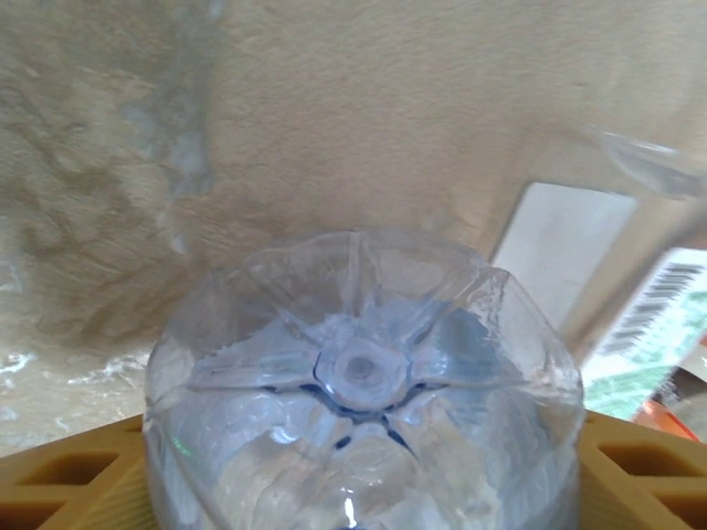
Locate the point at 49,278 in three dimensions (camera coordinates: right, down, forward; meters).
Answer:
(-0.056, 0.003, 0.080)

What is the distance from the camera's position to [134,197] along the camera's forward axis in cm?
7.8

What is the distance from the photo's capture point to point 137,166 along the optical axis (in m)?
0.075

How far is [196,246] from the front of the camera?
8.9 cm

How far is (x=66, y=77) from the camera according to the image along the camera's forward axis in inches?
2.53

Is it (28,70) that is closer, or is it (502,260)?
(28,70)

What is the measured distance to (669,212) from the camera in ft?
0.521

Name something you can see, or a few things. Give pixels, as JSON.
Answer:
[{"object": "clear bottle", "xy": [358, 407]}]

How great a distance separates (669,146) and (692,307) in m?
0.058

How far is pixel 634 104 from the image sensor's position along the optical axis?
11.8 cm

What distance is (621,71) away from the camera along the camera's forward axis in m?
0.109

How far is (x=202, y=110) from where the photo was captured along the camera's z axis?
0.075m

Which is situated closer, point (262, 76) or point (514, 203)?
point (262, 76)

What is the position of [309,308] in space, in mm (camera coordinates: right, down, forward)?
(-7, 8, 76)

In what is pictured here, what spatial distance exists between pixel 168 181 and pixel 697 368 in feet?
0.628

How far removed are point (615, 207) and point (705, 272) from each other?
5.0 cm

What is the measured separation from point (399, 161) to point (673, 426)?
188 mm

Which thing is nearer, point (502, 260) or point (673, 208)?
point (502, 260)
